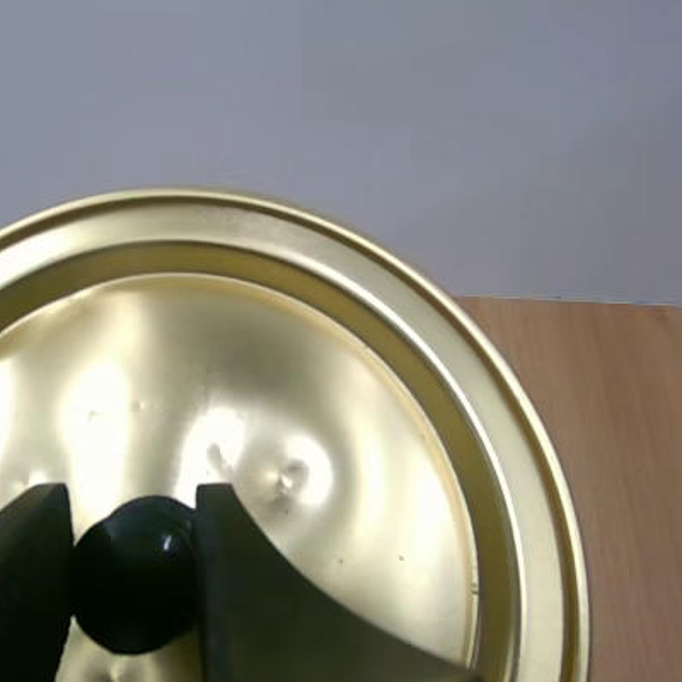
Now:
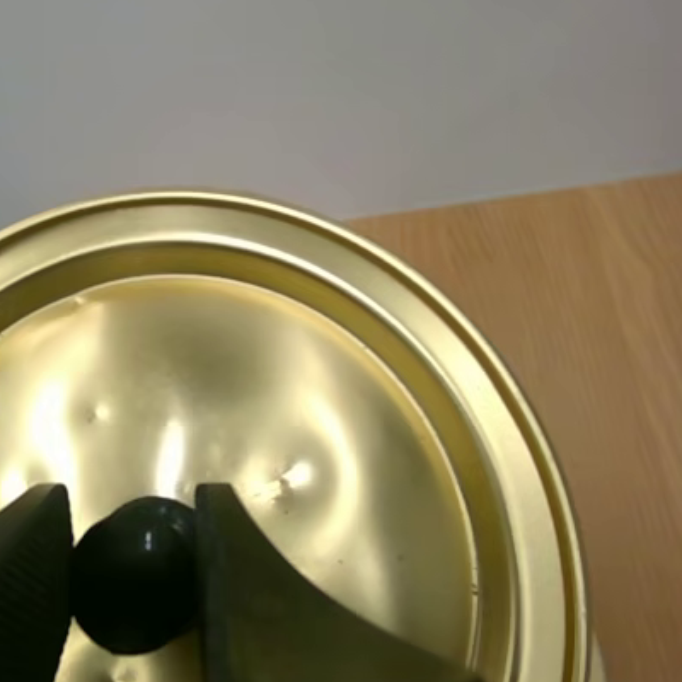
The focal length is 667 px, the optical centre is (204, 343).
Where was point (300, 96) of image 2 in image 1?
[258, 185]
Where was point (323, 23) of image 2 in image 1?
[288, 134]
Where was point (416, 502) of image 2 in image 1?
hidden
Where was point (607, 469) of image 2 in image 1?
hidden
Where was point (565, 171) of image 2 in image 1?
[466, 283]
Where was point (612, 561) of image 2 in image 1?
hidden
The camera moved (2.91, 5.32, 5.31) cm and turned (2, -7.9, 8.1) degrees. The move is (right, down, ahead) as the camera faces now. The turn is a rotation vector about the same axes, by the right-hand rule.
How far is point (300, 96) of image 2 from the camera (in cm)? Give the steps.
Same point in image 1: (258, 185)
Lens distortion: small
Without the rotation = (258, 185) rotated by (-2, 7.9, -8.1) degrees = (329, 194)
Disparity in y = 194 - 96 = 98 px
Pixels from centre = 194 - 343 = -149 px
Depth = (focal length * move down - pixels from centre * move ahead) / disparity = (667 * 5.32 - (-149) * 5.31) / 98 = (3548.44 - (-791.19)) / 98 = 4339.63 / 98 = 44.3 cm
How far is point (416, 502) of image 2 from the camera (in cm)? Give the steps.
Same point in image 1: hidden, so can't triangulate
Depth by eye ~ 13.6 cm
